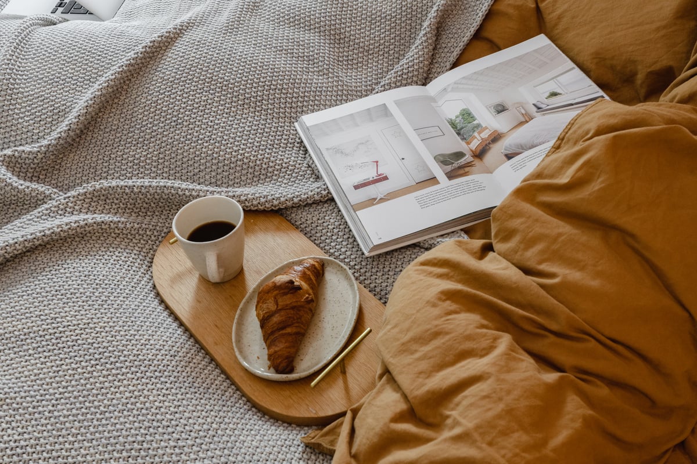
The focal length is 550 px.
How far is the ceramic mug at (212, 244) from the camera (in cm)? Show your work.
Opposite edges: (214, 195), (214, 282)
Real span ≈ 10.9 cm
Span in pixels = 282 − 195 = 87 px
Distance = focal length × real span / span in pixels = 550 × 10.9 / 87 = 68.9 cm
